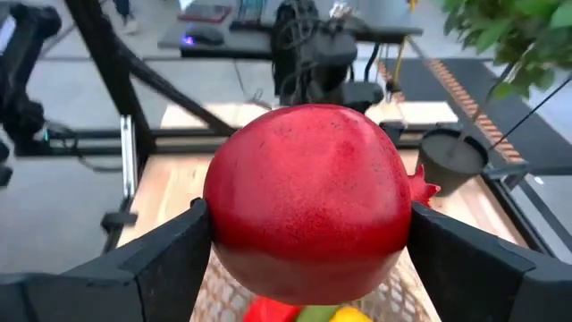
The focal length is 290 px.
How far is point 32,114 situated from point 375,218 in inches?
28.98

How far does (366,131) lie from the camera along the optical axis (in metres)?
0.098

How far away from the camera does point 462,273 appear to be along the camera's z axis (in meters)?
0.075

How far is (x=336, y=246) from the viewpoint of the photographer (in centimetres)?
8.4

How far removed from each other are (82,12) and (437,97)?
240.0 centimetres

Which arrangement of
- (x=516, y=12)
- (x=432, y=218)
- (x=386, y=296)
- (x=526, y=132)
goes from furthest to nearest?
1. (x=526, y=132)
2. (x=386, y=296)
3. (x=516, y=12)
4. (x=432, y=218)

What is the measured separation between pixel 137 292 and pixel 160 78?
529 millimetres

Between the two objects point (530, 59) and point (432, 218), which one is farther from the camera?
point (530, 59)

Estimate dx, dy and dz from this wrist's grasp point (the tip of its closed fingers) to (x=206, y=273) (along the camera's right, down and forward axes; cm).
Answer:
(-10.8, 12.1, 25.6)

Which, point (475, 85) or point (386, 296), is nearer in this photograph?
point (386, 296)

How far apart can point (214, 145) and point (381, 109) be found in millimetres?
442

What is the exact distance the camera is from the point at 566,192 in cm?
161.1

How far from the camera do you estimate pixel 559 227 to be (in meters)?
1.457

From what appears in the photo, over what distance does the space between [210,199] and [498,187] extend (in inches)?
26.36

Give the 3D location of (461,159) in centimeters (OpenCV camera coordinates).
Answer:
(32.6, -0.5, 52.7)

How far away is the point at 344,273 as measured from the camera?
88mm

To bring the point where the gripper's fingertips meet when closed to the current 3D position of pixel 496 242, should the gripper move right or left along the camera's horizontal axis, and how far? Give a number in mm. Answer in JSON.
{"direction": "right", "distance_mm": 42}

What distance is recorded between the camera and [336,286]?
0.092 metres

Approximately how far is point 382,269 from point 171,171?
1.901ft

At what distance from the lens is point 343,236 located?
0.083 meters

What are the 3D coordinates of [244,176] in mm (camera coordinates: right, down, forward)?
(-13, 4, 92)

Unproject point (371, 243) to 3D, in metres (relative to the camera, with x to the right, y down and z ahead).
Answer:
(0.026, 0.024, 0.086)

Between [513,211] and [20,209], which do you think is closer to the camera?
[513,211]

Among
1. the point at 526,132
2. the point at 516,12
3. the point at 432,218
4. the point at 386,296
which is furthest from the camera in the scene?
the point at 526,132

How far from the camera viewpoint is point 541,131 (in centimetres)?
201.2

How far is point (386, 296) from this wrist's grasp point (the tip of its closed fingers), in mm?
371

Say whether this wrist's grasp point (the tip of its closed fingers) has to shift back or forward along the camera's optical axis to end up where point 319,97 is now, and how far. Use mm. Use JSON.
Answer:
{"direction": "forward", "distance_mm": 351}
